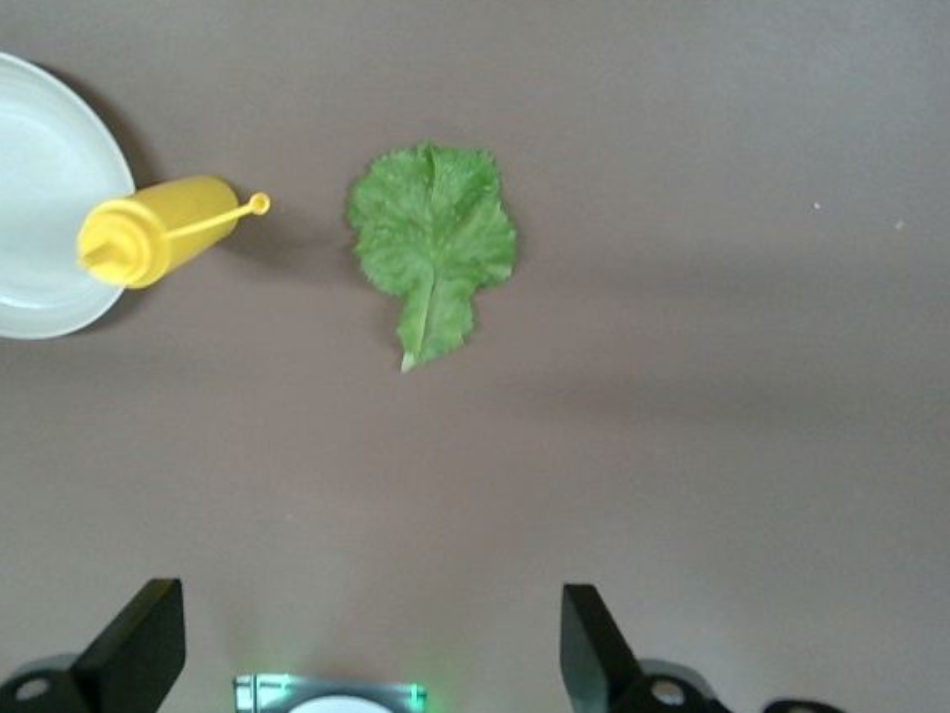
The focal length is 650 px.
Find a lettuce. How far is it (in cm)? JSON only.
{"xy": [434, 237], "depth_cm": 45.8}
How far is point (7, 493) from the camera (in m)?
0.570
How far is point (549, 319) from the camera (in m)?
0.498
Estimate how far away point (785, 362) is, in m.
0.507
